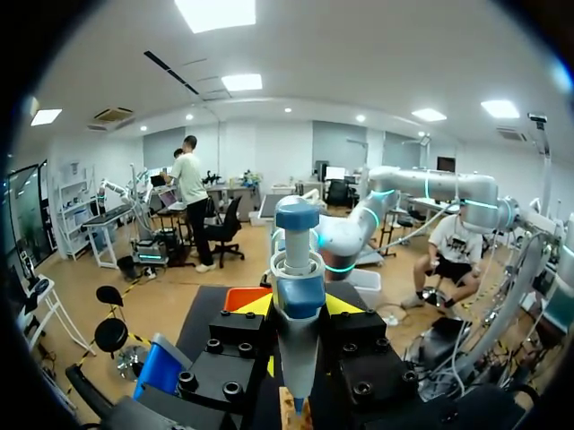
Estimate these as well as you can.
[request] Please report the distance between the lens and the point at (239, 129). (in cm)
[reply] About 444 cm.
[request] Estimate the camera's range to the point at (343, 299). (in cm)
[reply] About 71 cm.
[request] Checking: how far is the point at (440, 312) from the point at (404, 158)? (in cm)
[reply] About 564 cm.
